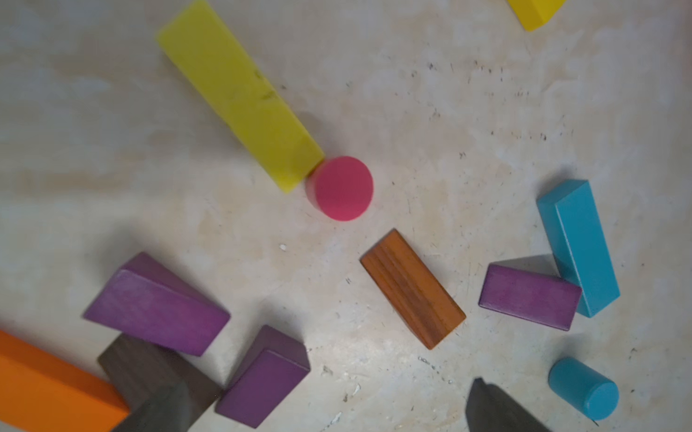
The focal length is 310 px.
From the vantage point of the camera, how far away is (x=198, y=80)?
0.14 m

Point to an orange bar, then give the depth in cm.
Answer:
(25, 388), 13.8 cm

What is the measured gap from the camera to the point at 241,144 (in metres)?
0.16

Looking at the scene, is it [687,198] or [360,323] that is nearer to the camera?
[360,323]

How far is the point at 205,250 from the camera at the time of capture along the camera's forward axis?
0.17 meters

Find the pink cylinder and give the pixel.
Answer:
(344, 188)

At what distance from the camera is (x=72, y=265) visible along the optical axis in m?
0.15

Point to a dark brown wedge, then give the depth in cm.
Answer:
[151, 368], 15.7 cm

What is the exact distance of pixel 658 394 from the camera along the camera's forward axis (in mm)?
295

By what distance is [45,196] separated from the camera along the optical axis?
0.14m

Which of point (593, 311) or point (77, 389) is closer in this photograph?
point (77, 389)

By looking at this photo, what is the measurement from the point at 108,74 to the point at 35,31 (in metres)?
0.03

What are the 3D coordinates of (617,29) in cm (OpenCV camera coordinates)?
(17.6, -11.6, 22.3)

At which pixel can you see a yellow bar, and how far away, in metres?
(238, 92), 0.142 metres

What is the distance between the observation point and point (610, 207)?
9.68 inches

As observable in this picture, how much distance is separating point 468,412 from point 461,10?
19.2cm

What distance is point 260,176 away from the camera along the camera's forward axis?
16.8 centimetres

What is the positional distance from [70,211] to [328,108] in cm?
14.1

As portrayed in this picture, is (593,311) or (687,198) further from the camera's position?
(687,198)

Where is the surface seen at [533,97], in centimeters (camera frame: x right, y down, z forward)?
(11.8, -7.1, 21.2)

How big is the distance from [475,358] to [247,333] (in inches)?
6.29
